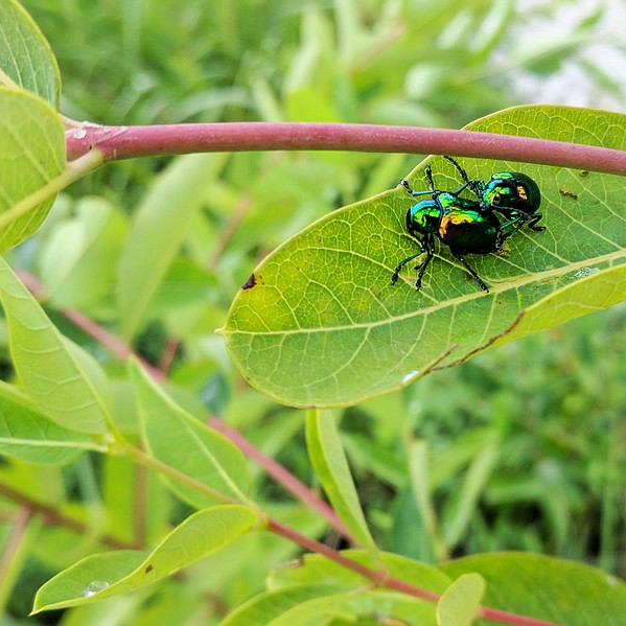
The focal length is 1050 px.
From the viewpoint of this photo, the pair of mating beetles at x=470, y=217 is 11 cm away.
